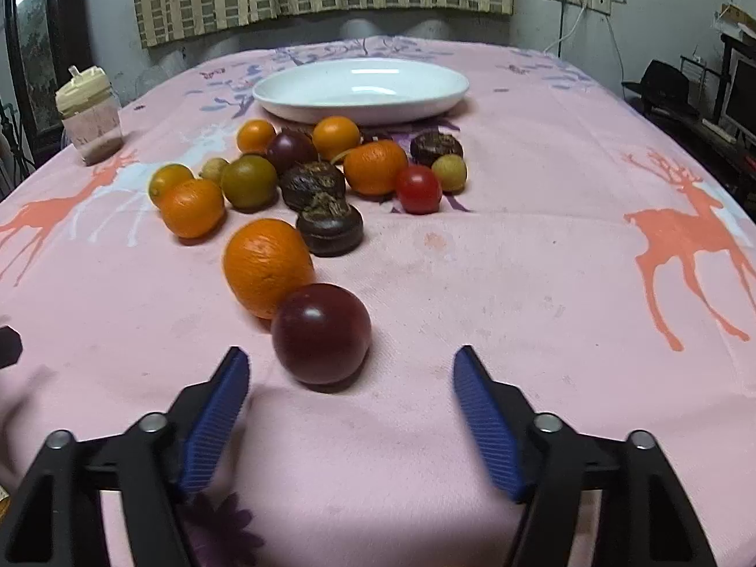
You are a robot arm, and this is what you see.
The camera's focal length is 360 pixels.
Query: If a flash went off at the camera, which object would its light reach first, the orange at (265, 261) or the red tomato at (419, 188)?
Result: the orange
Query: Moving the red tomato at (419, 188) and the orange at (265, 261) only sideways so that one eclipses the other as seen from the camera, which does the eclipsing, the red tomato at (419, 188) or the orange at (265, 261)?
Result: the orange
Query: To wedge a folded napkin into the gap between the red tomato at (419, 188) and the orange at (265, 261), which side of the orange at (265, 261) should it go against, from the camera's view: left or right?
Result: right
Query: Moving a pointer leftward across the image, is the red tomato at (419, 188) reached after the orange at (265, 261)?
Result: no
